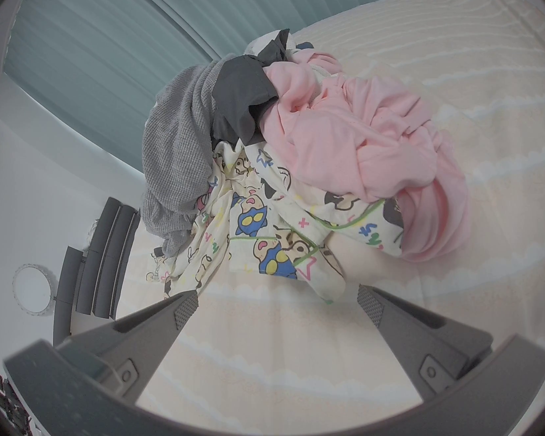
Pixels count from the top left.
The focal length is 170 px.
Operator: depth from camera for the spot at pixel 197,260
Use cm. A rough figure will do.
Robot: Approximately 22 cm
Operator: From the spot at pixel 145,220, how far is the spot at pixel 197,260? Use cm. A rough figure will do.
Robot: Approximately 9 cm
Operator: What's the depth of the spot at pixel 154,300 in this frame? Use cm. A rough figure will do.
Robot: Approximately 27 cm
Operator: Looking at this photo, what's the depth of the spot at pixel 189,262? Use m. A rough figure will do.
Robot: Approximately 0.22 m
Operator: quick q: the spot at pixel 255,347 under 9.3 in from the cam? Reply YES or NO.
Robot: YES
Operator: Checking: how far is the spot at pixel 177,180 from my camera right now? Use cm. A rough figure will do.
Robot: Approximately 18 cm
